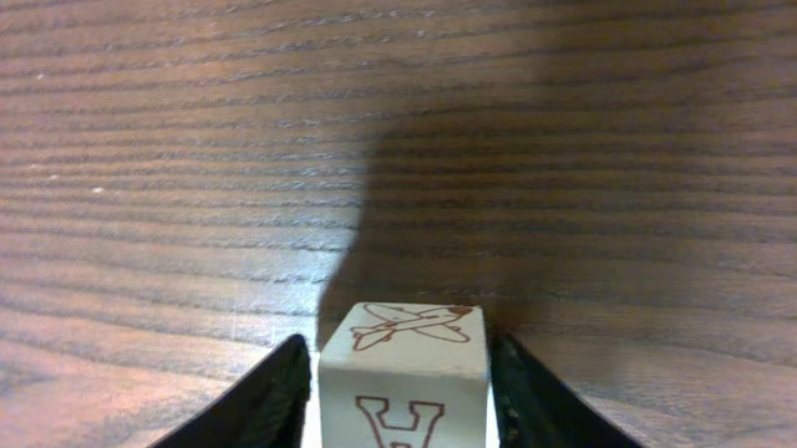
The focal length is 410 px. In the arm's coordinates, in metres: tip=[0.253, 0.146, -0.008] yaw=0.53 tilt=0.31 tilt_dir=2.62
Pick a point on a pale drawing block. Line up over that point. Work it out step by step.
Pale drawing block: pixel (402, 366)
Going straight down, the gripper lands at: (394, 370)
Gap right in the image ~ 0.005 m
Gap up in the image ~ 0.014 m
Image right, in the arm's axes = (cos(yaw), sin(yaw)) = (cos(0.53), sin(0.53)) = (0.863, 0.506)
Image up, in the arm's axes = (-sin(yaw), cos(yaw)) = (-0.506, 0.863)
Move = gap right * image right + gap up * image up = 0.005 * (0.863, 0.506) + 0.014 * (-0.506, 0.863) = (-0.003, 0.015) m
Target = tip + move = (0.253, 0.146) + (-0.003, 0.015) = (0.250, 0.161) m
Distance to move = sqrt((-0.003)**2 + 0.015**2) = 0.015 m
Lined up before the move (within 0.02 m)? 0.015 < 0.02, so yes
